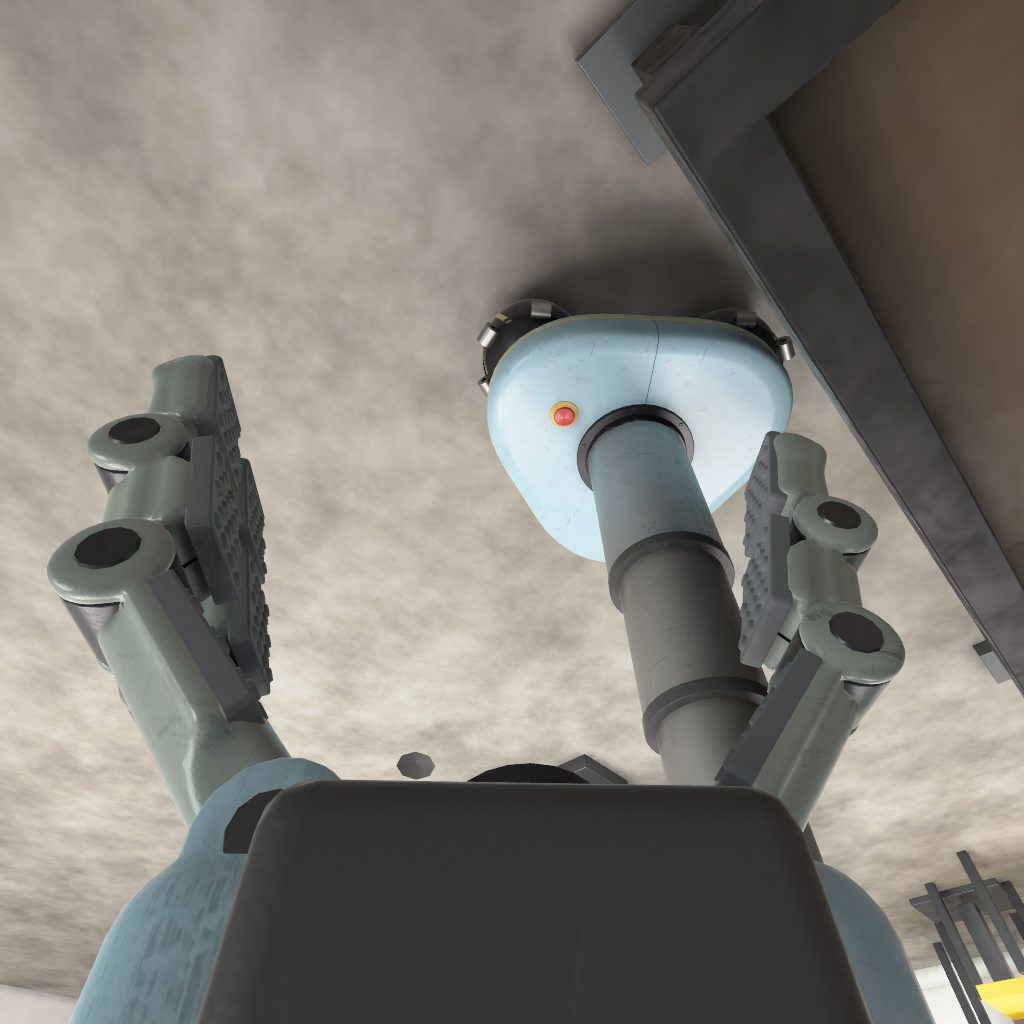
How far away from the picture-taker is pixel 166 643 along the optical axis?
0.072 metres

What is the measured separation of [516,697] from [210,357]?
192.3cm

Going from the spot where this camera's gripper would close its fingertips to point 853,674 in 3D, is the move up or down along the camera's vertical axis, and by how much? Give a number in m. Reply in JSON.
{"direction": "down", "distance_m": 0.038}

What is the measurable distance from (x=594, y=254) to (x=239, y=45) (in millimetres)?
619

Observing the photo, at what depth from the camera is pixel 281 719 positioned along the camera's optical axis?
2017 mm

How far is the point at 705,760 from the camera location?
0.574 metres

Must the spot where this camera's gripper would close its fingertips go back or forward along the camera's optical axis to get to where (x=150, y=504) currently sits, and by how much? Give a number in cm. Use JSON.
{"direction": "back", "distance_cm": 5.3}

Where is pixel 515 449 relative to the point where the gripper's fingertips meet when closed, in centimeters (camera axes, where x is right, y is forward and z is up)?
(0.8, 89.5, 9.2)

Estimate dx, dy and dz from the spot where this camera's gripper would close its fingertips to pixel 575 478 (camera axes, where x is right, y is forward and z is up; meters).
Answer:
(0.113, 0.935, 0.045)

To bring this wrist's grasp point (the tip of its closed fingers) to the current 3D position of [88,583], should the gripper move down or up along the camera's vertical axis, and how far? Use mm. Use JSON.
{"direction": "down", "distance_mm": 23}

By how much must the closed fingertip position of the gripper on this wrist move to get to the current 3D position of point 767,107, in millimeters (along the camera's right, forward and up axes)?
(107, 108, 152)

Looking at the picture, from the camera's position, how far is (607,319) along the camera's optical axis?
94.7 cm

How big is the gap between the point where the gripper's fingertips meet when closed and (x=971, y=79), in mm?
321

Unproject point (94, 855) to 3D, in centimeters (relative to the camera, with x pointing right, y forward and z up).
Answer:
(-181.3, 267.7, -149.2)

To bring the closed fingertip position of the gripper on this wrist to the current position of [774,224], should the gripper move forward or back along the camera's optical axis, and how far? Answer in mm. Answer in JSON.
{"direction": "forward", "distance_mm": 136}

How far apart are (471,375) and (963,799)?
2589 millimetres

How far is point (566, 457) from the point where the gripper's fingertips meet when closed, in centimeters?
91.5

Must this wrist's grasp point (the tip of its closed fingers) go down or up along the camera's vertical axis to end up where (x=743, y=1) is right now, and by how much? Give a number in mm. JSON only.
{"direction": "up", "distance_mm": 194}

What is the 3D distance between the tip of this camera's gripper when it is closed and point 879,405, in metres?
0.288

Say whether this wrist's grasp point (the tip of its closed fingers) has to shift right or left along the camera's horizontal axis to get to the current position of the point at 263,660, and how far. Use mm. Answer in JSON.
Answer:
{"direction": "left", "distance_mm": 44}
